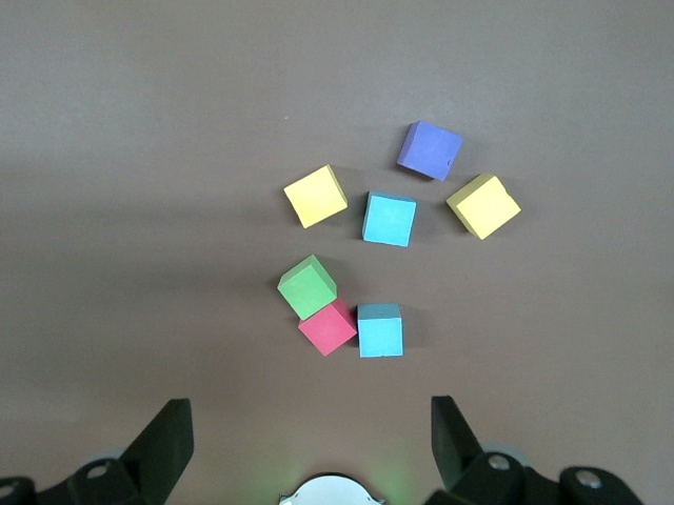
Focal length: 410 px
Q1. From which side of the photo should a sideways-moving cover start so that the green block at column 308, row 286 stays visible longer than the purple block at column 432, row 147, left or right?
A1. right

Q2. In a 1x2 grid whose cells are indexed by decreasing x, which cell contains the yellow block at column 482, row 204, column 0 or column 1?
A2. column 0

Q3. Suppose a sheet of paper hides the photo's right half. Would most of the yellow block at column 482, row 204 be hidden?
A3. yes

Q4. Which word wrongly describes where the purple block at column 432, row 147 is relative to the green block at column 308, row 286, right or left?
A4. left

